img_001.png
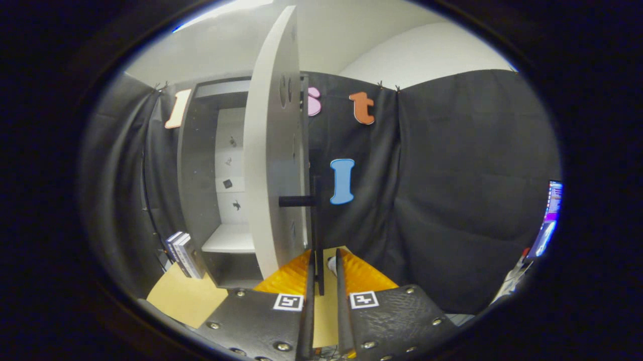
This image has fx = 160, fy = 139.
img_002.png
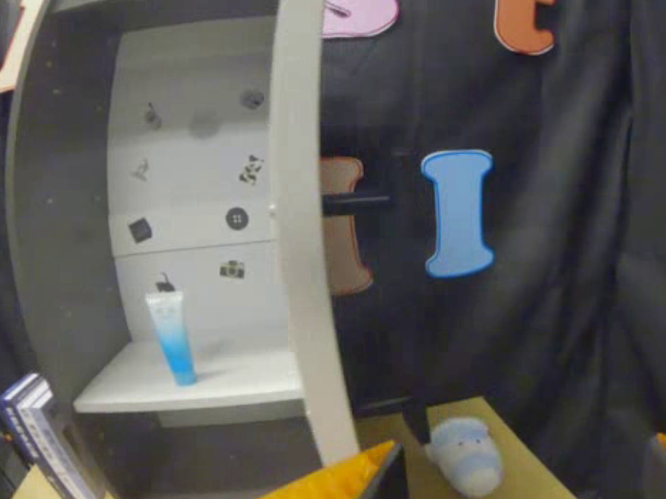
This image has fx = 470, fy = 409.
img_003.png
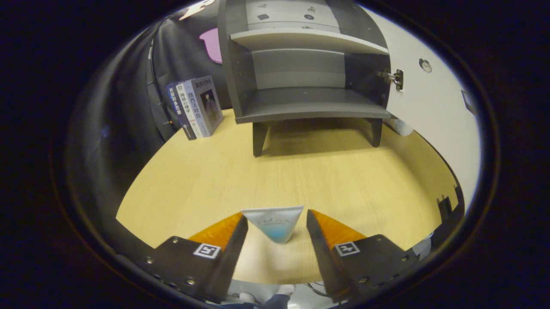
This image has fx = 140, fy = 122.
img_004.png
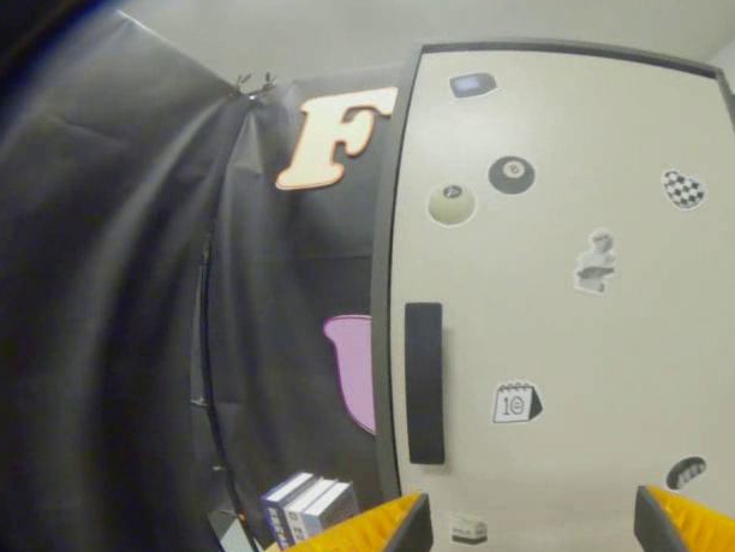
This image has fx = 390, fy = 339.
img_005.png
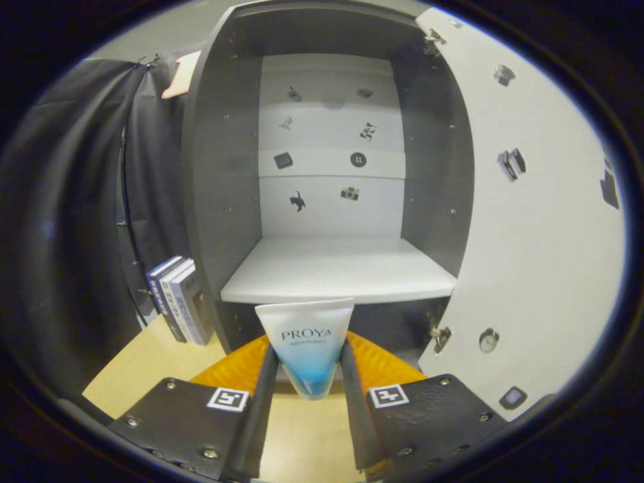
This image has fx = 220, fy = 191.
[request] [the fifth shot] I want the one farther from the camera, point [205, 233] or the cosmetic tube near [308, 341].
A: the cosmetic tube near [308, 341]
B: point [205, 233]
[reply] B
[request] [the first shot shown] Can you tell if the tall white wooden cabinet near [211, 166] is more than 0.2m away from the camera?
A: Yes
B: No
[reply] A
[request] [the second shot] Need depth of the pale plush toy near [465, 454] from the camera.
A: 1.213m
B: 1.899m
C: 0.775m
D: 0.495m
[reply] C
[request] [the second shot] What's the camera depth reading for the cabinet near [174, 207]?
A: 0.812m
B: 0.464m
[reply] A
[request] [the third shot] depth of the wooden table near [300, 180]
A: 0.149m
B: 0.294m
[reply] B
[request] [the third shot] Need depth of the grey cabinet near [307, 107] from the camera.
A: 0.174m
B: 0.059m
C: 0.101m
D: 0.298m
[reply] D
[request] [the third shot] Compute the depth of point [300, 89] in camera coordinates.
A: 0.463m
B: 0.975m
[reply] A
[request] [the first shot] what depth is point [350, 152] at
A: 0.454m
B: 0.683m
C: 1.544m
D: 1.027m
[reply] D
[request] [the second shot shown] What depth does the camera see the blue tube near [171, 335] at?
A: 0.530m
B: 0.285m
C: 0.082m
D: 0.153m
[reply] A
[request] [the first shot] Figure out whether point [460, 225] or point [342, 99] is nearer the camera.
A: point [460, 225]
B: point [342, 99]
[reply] A
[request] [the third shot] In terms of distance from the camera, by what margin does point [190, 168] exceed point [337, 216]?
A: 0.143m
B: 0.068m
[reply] A
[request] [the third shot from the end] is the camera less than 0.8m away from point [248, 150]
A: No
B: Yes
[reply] B
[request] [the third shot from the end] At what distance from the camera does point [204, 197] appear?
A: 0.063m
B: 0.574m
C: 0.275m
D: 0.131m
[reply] C
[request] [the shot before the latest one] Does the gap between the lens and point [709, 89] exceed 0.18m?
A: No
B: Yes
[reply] B
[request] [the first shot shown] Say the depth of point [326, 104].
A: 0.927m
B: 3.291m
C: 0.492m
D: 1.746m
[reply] A
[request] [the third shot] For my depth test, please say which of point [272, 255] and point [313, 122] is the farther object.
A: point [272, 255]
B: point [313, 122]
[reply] B
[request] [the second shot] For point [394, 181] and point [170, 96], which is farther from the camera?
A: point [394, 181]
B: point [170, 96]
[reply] A
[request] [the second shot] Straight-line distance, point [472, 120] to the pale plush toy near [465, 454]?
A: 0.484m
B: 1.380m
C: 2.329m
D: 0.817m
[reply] D
